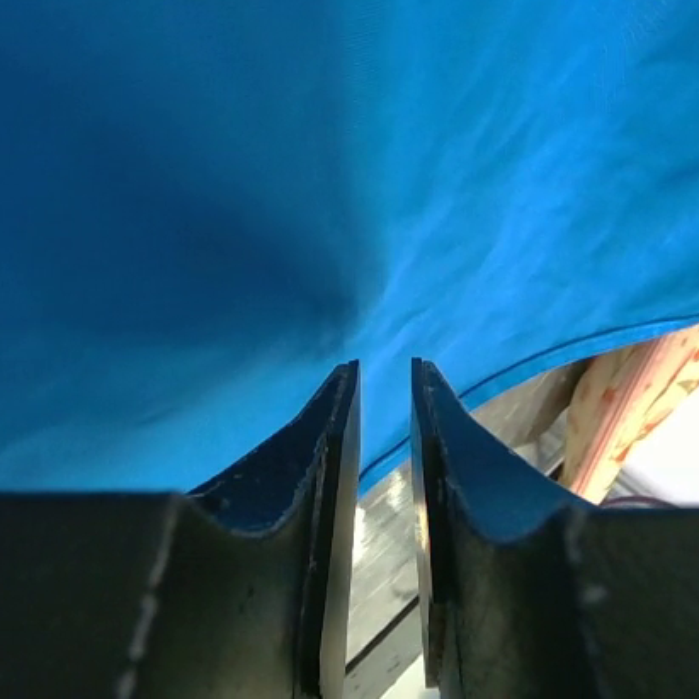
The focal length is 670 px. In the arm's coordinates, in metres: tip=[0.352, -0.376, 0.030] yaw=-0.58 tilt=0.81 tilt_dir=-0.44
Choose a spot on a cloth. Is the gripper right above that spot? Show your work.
Cloth: pixel (186, 147)
Going straight down, the gripper lands at: (337, 342)
Error right in the picture ≈ -0.024 m
Error up in the picture ≈ 0.063 m
Picture right, in the arm's axes = (cos(yaw), sin(yaw)) = (cos(-0.58), sin(-0.58)) = (0.836, -0.548)
Picture up, in the arm's axes = (-sin(yaw), cos(yaw)) = (0.548, 0.836)
Move = error right × picture right + error up × picture up = -0.024 × (0.836, -0.548) + 0.063 × (0.548, 0.836) = (0.014, 0.066) m
Target = tip + move = (0.352, -0.376) + (0.014, 0.066) = (0.366, -0.310) m
Length of the move = √(0.014² + 0.066²) = 0.067 m
Lined up (within 0.02 m)? 0.067 ≥ 0.02, so no
